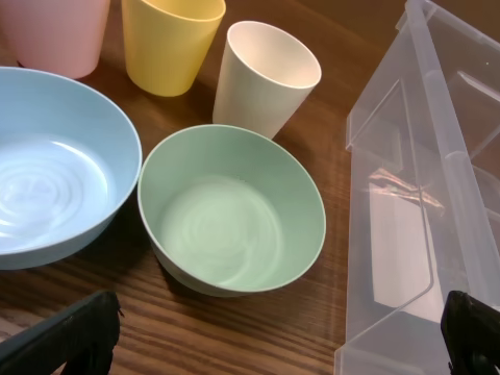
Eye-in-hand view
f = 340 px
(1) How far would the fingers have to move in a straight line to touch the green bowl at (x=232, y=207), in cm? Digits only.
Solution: 16.3
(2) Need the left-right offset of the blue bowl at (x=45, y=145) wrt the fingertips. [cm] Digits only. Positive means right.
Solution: -15.6
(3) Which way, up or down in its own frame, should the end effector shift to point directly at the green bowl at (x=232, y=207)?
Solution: down
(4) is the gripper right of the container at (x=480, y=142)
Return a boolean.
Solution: false
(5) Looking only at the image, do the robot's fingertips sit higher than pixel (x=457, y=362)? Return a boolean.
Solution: true
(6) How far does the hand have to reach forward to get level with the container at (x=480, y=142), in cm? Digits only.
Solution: 32.9
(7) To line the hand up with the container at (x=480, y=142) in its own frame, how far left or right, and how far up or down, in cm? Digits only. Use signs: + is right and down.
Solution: 24.2, 5.9
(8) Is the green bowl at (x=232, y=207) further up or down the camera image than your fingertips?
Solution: up
